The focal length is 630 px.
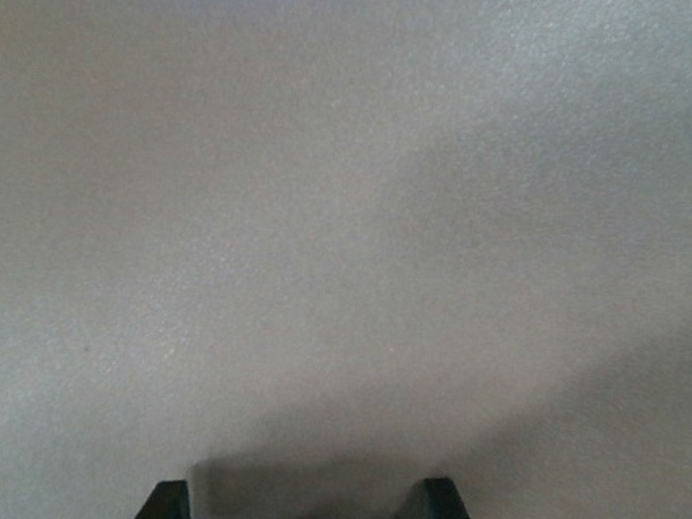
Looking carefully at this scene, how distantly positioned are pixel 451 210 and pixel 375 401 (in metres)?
0.050

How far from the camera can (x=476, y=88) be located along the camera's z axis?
0.147m

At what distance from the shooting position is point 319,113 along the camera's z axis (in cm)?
15.2

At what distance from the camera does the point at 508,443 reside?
0.150 metres

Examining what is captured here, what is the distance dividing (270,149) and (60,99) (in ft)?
0.185

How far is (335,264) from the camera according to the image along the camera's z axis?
15.3cm

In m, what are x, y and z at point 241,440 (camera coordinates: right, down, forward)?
(-0.027, 0.046, 0.158)

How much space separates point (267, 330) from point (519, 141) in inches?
2.98

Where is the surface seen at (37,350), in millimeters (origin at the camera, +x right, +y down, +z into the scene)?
(-81, 24, 164)

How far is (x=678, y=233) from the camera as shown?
143 millimetres

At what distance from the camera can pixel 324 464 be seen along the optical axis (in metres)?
0.156

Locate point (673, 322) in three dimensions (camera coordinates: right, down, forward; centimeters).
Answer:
(7.6, 1.5, 14.4)

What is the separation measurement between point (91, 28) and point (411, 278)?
101 mm

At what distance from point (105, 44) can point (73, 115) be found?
0.020 m

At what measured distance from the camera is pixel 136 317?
160 millimetres

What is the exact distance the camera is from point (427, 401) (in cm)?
15.2

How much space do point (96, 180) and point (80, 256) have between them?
2.0cm

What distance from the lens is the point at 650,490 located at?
147 millimetres
